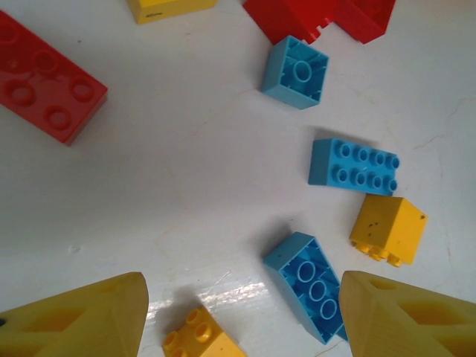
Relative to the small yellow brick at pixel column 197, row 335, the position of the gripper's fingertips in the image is higher.
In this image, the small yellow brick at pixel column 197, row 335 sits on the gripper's left.
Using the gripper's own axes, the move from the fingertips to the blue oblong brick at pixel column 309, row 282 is 0.04 m to the right, 0.06 m down and 0.07 m forward.
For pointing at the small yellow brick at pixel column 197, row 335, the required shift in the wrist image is down.
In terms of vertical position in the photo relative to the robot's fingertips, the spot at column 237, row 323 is further down.
